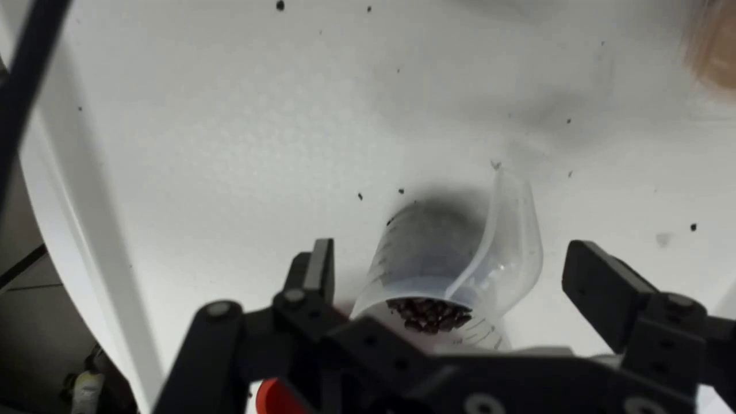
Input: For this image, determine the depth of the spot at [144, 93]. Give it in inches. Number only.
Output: 10.1
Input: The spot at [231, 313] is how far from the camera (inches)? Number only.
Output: 4.1
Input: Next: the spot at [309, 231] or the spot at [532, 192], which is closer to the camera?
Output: spot at [532, 192]
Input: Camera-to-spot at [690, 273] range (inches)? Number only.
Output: 10.0
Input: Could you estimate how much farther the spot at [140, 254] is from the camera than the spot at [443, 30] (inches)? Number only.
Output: 4.9
